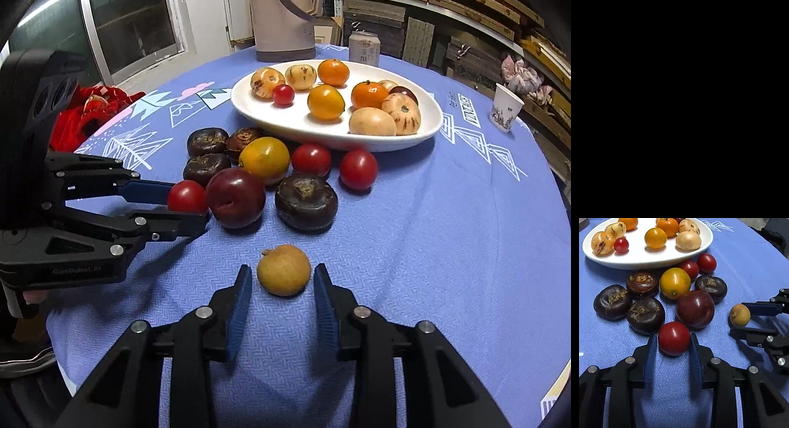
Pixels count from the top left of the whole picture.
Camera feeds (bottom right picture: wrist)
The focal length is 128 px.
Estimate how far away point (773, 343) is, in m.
0.09
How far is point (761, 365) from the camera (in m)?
0.12
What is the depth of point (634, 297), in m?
0.15
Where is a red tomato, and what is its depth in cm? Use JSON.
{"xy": [674, 338], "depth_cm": 10.5}
